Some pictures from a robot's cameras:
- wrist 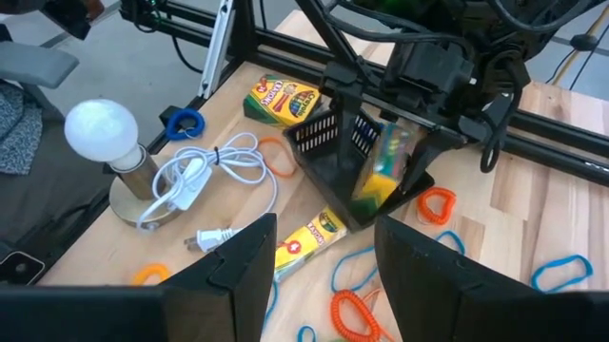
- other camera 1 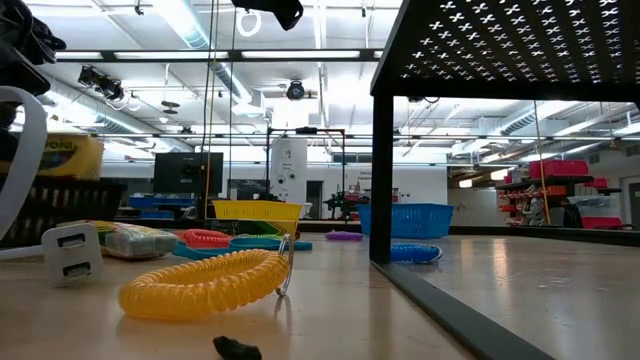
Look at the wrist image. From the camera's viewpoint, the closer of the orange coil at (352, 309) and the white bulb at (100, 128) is the white bulb.
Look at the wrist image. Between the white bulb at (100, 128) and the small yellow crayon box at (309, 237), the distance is 8.9 inches.
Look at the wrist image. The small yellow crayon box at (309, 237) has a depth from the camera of 13.3 inches.
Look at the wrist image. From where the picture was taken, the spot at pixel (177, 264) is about 13.5 inches away.
